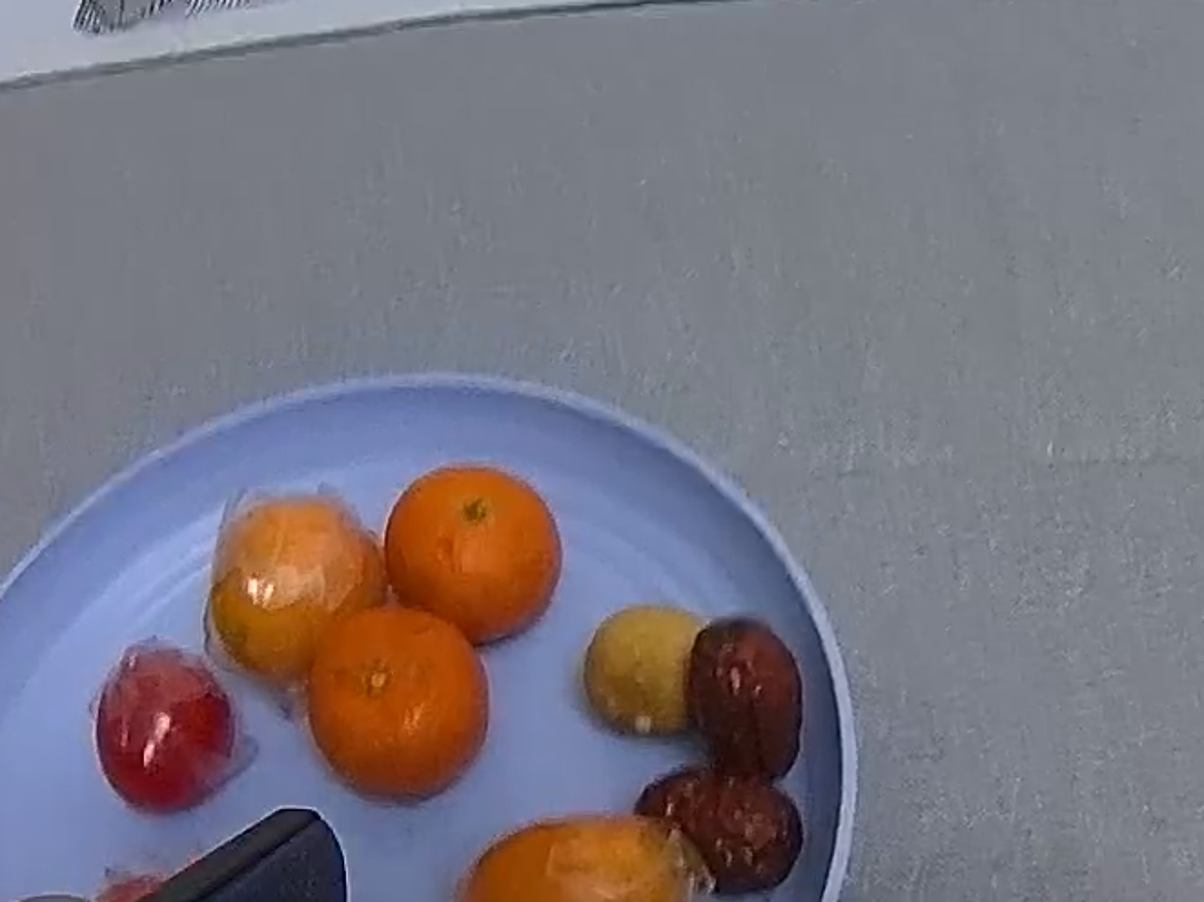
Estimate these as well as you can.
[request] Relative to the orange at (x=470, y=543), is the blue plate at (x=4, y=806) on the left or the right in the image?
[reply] left
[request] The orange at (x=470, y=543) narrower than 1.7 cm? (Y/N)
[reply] N
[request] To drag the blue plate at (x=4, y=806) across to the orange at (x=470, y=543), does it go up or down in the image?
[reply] up
